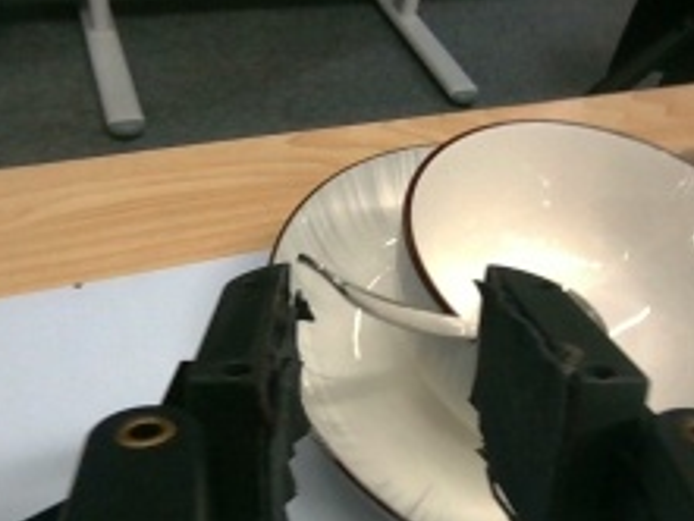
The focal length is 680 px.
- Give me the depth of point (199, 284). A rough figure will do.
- 250 millimetres
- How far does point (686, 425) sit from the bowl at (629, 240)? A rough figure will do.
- 166 millimetres
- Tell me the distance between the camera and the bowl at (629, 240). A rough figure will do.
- 227 millimetres
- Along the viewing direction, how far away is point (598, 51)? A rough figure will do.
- 1865 millimetres
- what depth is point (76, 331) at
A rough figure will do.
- 226 millimetres
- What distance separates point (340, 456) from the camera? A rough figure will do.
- 177 millimetres
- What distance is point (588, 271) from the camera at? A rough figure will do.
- 230 millimetres
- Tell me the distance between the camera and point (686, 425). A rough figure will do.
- 72 millimetres
